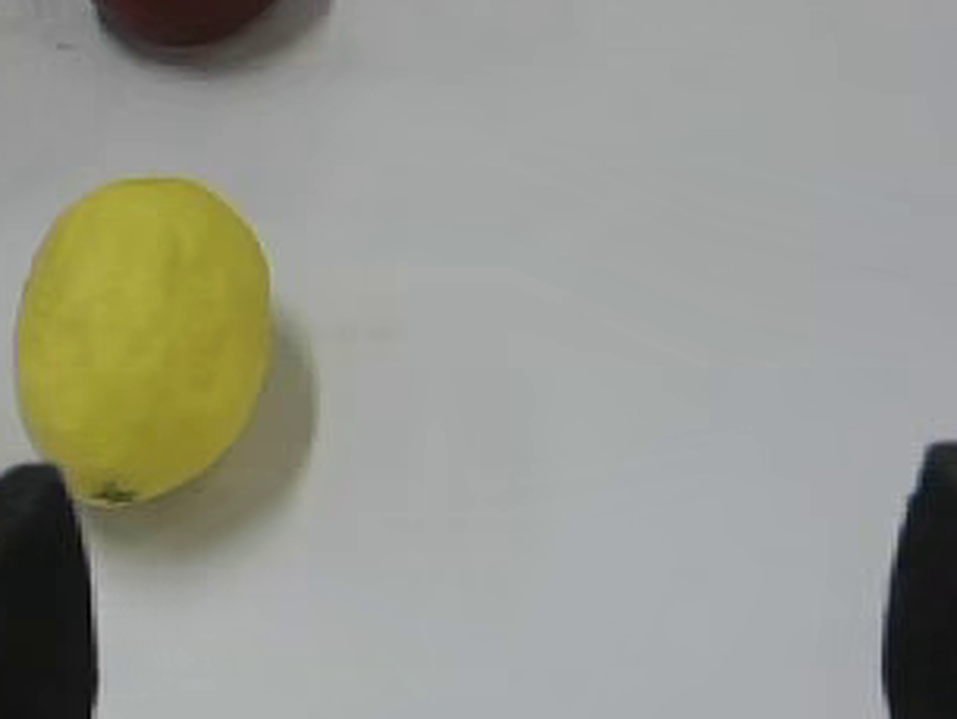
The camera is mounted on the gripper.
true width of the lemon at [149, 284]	5.5 cm
